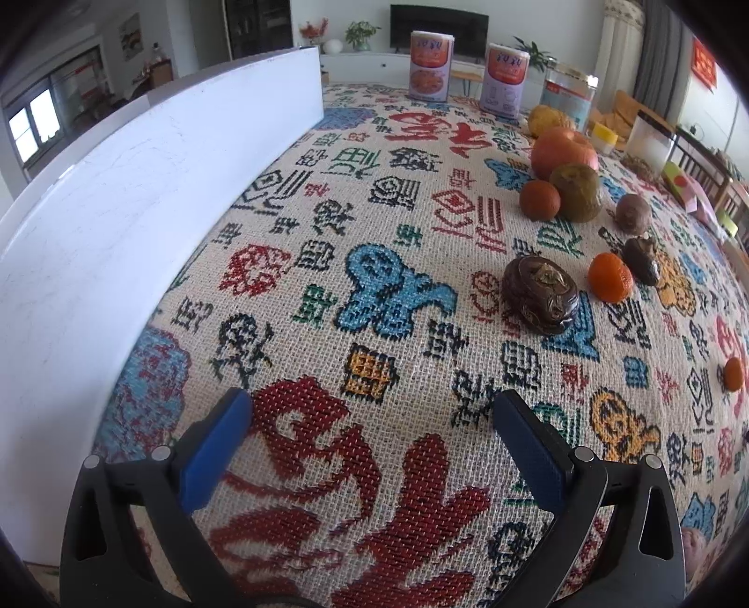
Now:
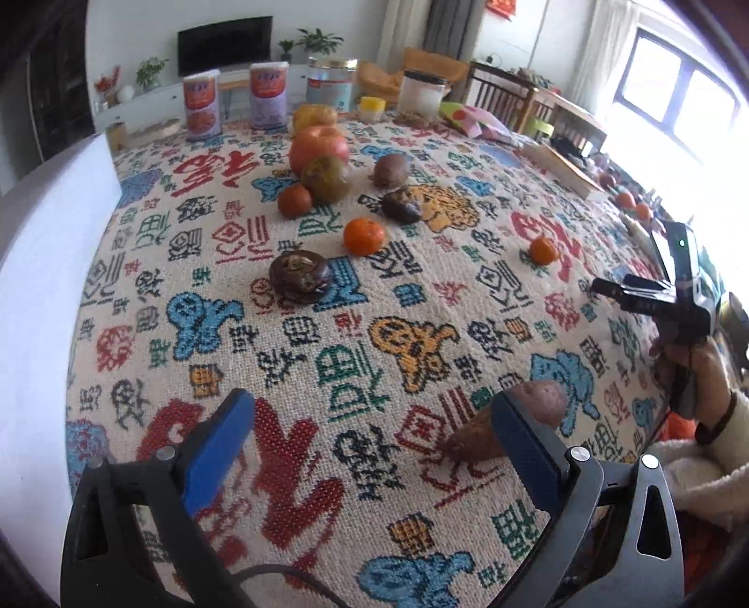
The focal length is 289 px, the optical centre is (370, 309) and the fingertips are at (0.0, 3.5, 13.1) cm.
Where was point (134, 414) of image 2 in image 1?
[240, 365]
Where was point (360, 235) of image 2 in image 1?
[613, 275]
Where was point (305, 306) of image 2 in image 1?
[534, 334]
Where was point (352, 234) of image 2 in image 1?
[604, 269]
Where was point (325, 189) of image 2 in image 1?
[578, 201]
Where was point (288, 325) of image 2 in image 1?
[508, 351]
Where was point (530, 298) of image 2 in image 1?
[713, 425]
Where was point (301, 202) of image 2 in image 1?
[550, 205]
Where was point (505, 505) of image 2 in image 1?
out of view
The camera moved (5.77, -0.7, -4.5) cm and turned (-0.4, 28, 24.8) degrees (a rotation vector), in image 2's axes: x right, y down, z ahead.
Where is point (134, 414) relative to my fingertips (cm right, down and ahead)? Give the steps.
Match in image 1: (240, 365)
Lens distortion: too large to triangulate
Estimated depth ~ 12.9 cm
Right of the camera ~ -15.1 cm
Down from the camera ~ 6.7 cm
From the fingertips = (right, down, depth) - fingertips = (-15.1, 6.7, 12.9) - (0.0, 3.5, 13.1) = (-15.1, 3.2, -0.2) cm
If I closed now, would that point be between the fingertips? no
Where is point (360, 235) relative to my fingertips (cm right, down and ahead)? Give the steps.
Match in image 1: (613, 275)
Lens distortion: too large to triangulate
Estimated depth ~ 22.1 cm
Right of the camera = (x - centre x) * depth / focal length = (360 - 370) * 22.1 / 289 = -0.8 cm
Down from the camera = (y - centre y) * depth / focal length = (235 - 309) * 22.1 / 289 = -5.7 cm
From the fingertips = (right, down, depth) - fingertips = (-0.8, -5.7, 22.1) - (0.0, 3.5, 13.1) = (-0.8, -9.2, 9.0) cm
If I closed now, would that point be between the fingertips? no
